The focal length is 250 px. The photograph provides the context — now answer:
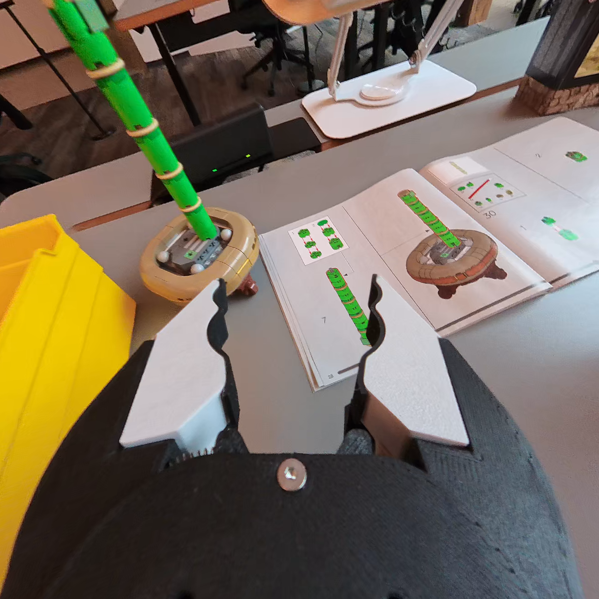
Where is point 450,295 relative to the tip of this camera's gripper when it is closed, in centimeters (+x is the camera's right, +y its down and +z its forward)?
(12.1, 1.1, 4.8)

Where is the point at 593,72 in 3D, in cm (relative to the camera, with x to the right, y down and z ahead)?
(31.5, -24.3, 26.9)

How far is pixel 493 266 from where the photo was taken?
0.201 m

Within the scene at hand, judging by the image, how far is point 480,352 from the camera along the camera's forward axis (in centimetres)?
18.0

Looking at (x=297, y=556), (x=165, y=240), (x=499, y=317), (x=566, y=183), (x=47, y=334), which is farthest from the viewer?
(x=566, y=183)

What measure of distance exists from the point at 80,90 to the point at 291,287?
16.072ft

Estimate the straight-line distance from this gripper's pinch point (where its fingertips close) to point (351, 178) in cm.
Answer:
21.2

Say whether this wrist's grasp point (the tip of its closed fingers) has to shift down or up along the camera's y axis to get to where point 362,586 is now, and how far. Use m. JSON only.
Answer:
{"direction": "down", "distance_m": 0.057}

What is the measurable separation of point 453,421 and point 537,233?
0.798 feet

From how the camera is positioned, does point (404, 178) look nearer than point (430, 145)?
Yes

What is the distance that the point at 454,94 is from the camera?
0.357m

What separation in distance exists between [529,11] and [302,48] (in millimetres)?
1756

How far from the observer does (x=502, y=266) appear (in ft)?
0.652

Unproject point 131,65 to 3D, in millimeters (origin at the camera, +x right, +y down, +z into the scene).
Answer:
(-2252, -3144, 3375)

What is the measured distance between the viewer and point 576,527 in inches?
5.07

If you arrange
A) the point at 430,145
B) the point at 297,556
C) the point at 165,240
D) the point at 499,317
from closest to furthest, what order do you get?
the point at 297,556, the point at 499,317, the point at 165,240, the point at 430,145

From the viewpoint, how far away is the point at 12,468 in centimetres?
12.0

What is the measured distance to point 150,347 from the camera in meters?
0.086

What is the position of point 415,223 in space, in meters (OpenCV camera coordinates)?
(0.111, -0.073, 0.240)

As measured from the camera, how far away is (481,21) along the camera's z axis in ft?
7.150

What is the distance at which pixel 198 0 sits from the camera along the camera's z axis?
3.213 ft

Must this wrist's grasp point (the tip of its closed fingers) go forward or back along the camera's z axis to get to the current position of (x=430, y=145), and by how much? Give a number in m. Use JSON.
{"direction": "forward", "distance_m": 0.159}

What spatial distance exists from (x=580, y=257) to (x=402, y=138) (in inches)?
9.33

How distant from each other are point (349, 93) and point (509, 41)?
28.6 centimetres

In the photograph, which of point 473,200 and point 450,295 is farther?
point 473,200

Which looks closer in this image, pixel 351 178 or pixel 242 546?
pixel 242 546

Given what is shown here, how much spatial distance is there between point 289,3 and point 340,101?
0.599 ft
